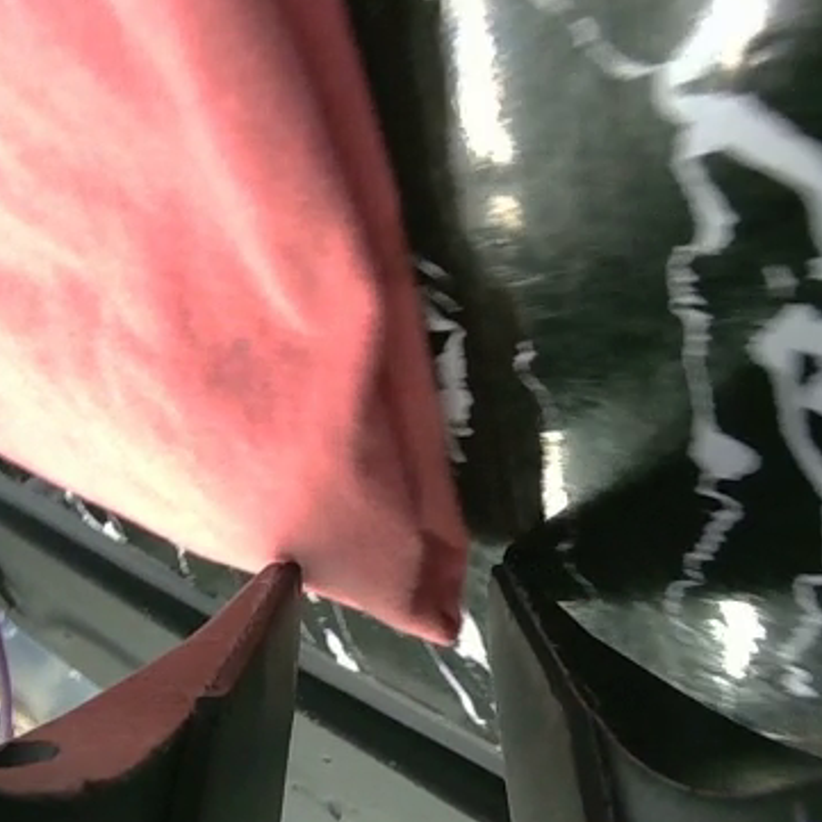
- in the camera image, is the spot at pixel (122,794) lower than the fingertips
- yes
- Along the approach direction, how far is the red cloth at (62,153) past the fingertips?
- 3cm
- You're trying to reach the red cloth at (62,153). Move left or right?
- left
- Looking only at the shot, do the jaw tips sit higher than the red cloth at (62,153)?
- no
